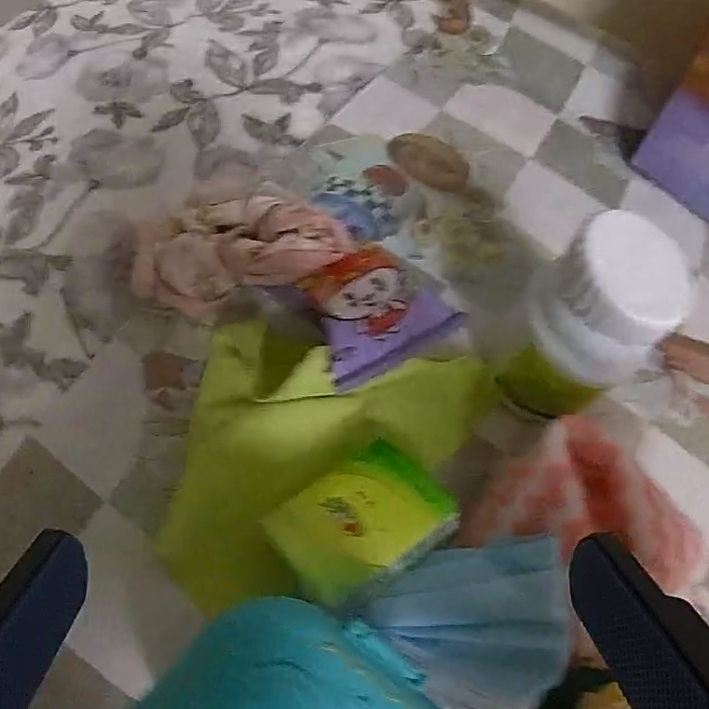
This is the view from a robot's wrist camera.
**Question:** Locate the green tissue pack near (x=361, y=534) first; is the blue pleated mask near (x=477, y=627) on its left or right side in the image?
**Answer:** Right.

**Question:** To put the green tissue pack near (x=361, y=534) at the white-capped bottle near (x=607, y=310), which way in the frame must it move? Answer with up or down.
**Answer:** Up.

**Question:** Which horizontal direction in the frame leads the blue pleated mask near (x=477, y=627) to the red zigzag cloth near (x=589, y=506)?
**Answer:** Right.

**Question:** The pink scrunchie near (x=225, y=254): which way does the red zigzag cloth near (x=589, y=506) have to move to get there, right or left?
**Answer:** Left.

